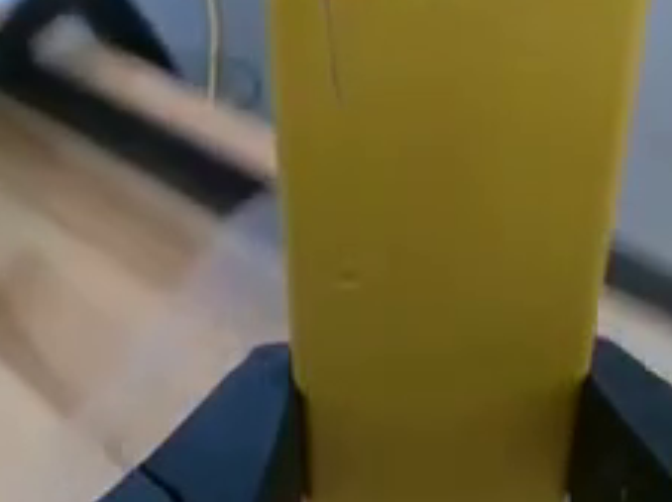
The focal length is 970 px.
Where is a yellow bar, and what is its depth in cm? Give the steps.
Pixel: (453, 248)
Endpoints: (289, 291), (601, 276)
Size in the image = √((601 - 289)² + (291 - 276)²) = 312 px
Actual size ≈ 2.9 cm
Distance from the camera = focal length · actual size / size in the image = 970 · 2.9 / 312 = 9.0 cm
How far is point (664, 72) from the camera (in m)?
1.517
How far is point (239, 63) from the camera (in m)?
1.760
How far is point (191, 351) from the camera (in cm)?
36.1
